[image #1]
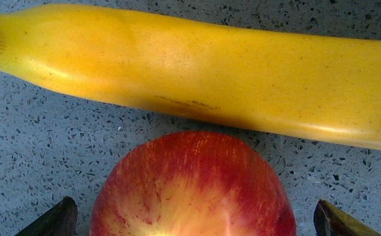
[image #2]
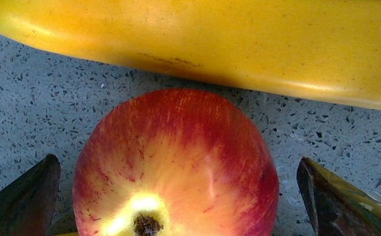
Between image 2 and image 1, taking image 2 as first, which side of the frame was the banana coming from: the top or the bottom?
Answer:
The top
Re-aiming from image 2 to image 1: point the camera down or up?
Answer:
Up
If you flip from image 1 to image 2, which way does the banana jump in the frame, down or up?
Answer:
Up
